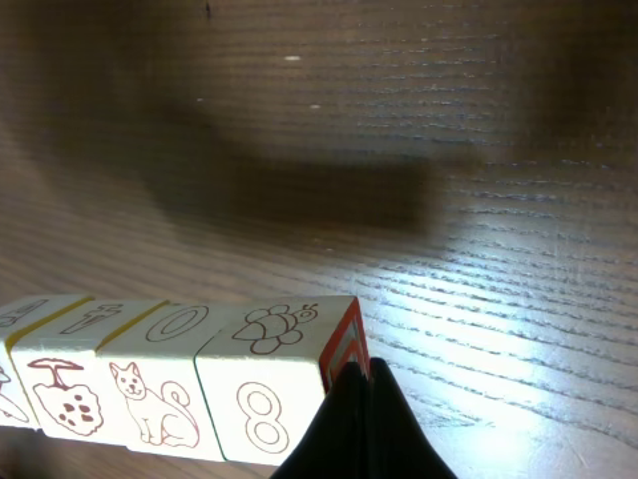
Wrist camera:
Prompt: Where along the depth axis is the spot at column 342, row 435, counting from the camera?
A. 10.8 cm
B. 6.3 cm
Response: B. 6.3 cm

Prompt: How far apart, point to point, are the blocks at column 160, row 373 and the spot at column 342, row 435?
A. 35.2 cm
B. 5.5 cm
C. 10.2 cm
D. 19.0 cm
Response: B. 5.5 cm

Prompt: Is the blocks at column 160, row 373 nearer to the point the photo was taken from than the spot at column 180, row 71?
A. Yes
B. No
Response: A. Yes

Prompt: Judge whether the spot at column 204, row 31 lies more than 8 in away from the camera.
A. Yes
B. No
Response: B. No

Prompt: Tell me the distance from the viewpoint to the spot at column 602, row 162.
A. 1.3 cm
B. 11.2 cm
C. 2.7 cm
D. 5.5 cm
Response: B. 11.2 cm

